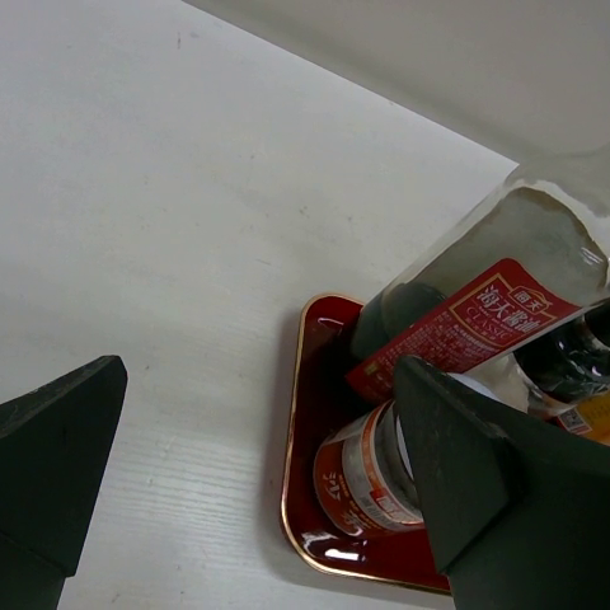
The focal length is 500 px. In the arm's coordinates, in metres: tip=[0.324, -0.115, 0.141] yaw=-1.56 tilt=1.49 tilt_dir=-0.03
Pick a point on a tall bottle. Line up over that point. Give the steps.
Tall bottle: pixel (563, 238)
Spot straight below the gripper: (154, 477)
Offset right in the image ~ 0.103 m
Offset up in the image ~ 0.053 m
Image right, in the arm's axes = (cos(yaw), sin(yaw)) = (cos(-1.56), sin(-1.56)) = (0.011, -1.000)
Image up, in the arm's axes = (-sin(yaw), cos(yaw)) = (1.000, 0.011)
Move = offset right * image right + offset up * image up = 0.103 * (0.011, -1.000) + 0.053 * (1.000, 0.011) = (0.054, -0.102) m
Goal = tip + move = (0.324, -0.115) + (0.054, -0.102) = (0.378, -0.217) m
Distance to move = sqrt(0.054**2 + (-0.102)**2) = 0.115 m
Lined up before the move (within 0.02 m)? 0.115 >= 0.02, so no
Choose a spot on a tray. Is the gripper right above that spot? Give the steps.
Tray: pixel (399, 559)
Spot straight below the gripper: (154, 477)
Offset right in the image ~ 0.140 m
Offset up in the image ~ -0.032 m
Image right, in the arm's axes = (cos(yaw), sin(yaw)) = (cos(-1.56), sin(-1.56)) = (0.011, -1.000)
Image up, in the arm's axes = (-sin(yaw), cos(yaw)) = (1.000, 0.011)
Move = offset right * image right + offset up * image up = 0.140 * (0.011, -1.000) + (-0.032) * (1.000, 0.011) = (-0.030, -0.140) m
Goal = tip + move = (0.324, -0.115) + (-0.030, -0.140) = (0.294, -0.255) m
Distance to move = sqrt((-0.030)**2 + (-0.140)**2) = 0.143 m
Lined up (within 0.02 m)? 0.143 >= 0.02, so no
